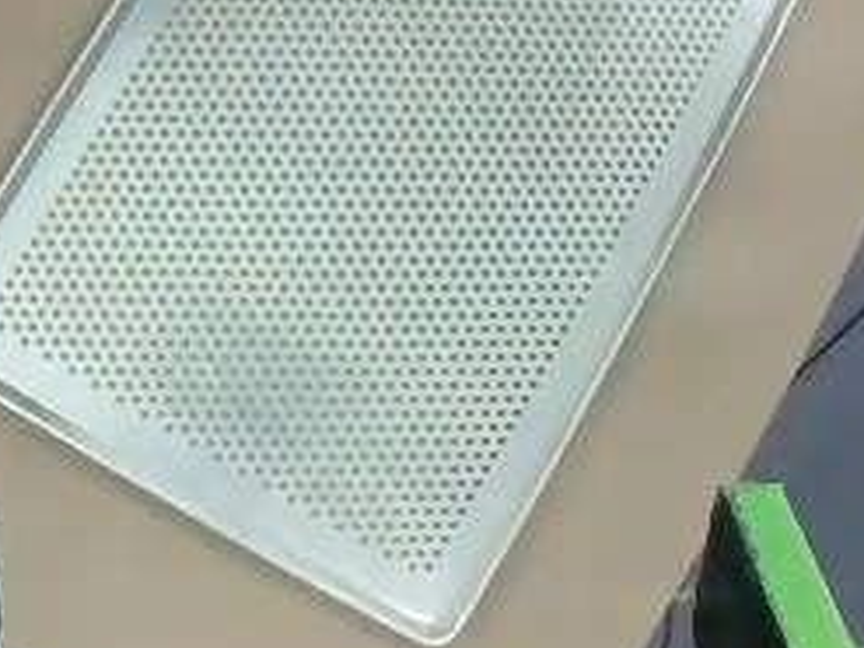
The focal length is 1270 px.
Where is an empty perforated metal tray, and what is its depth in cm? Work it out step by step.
Position in the image: (376, 152)
Edges: (109, 11), (633, 320)
Apparent span = √((633 - 109)² + (320 - 11)²) = 608 px
Physical span ≈ 31.0 cm
Distance = focal length · physical span / apparent span = 1270 · 31.0 / 608 = 64.8 cm
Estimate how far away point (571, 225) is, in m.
0.640
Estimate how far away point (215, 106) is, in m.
0.633
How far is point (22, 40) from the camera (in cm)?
63.1
